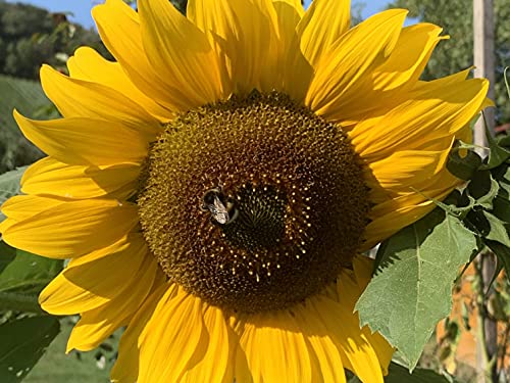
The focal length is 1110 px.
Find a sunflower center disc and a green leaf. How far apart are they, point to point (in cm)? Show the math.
Sunflower center disc: pixel (254, 203), depth ≈ 64.4 cm
Green leaf: pixel (415, 282), depth ≈ 58.8 cm
Offset across the image ≈ 9.4 cm
Depth offset = 64.4 - 58.8 = 5.6 cm
Straight-line distance = √(offset across the image² + depth offset²) = √(9.4² + 5.6²) = 10.9 cm
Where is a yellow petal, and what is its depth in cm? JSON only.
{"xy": [420, 117], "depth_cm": 61.0}
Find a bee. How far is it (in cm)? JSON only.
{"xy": [218, 205], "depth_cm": 62.7}
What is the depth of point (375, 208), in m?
0.641
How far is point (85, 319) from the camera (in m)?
0.659
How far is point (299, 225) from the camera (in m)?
0.651
